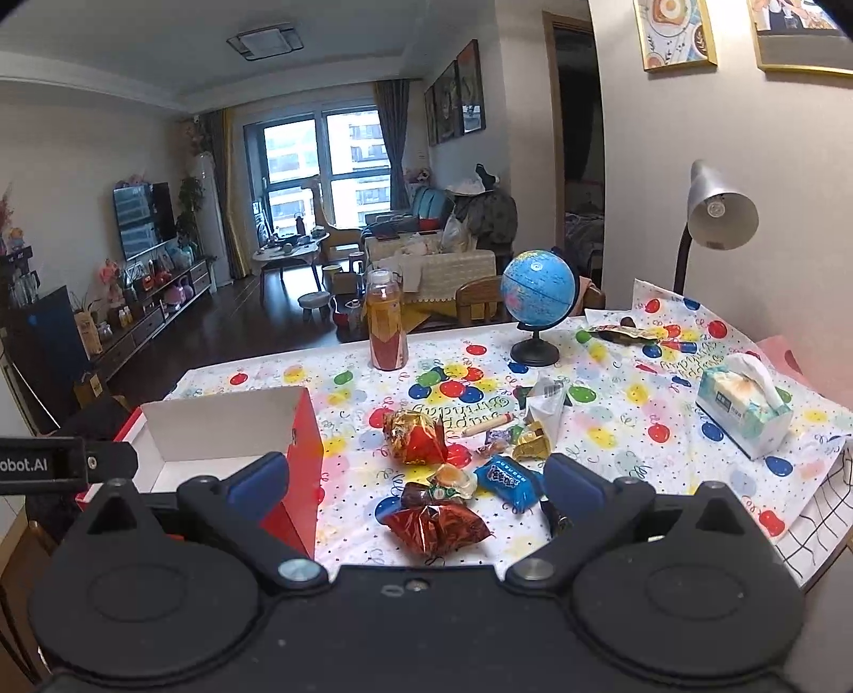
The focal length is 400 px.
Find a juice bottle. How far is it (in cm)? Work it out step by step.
Location: (387, 320)
Opposite edges: (378, 268), (391, 370)
Size in pixels = √((391 - 378)² + (370 - 268)²) = 103 px
Real size ≈ 19.0 cm
Distance = focal length · real size / size in pixels = 400 · 19.0 / 103 = 73.8 cm
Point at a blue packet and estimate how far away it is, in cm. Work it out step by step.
Location: (509, 480)
Opposite edges: (498, 497), (522, 466)
Size in pixels = √((522 - 498)² + (497 - 466)²) = 39 px
Real size ≈ 4.5 cm
Distance = focal length · real size / size in pixels = 400 · 4.5 / 39 = 46.2 cm
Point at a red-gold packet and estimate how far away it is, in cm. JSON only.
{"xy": [416, 437], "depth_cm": 49.3}
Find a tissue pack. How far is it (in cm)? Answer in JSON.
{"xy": [744, 408], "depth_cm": 42.6}
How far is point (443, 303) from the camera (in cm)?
230.9
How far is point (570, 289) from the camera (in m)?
0.653
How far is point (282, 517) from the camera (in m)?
0.335
